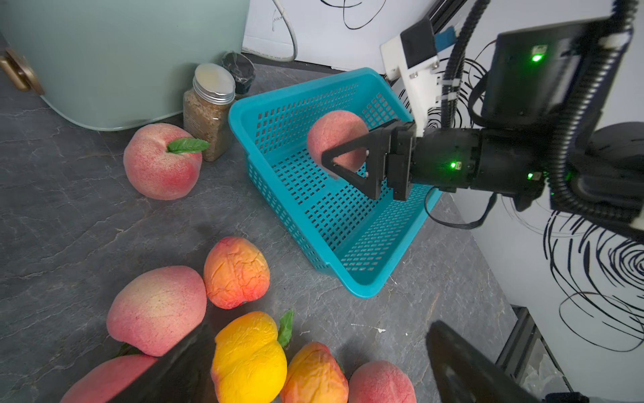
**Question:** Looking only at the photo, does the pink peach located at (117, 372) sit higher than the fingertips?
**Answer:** no

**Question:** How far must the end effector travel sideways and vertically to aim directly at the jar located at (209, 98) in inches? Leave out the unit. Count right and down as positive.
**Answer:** (-4.7, -2.9)

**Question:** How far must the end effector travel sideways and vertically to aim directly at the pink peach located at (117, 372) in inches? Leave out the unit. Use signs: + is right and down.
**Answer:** (-6.1, 3.8)

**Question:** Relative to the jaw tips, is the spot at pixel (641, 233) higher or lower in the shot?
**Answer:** higher

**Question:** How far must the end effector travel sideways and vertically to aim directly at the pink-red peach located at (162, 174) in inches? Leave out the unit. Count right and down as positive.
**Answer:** (-6.4, -0.4)

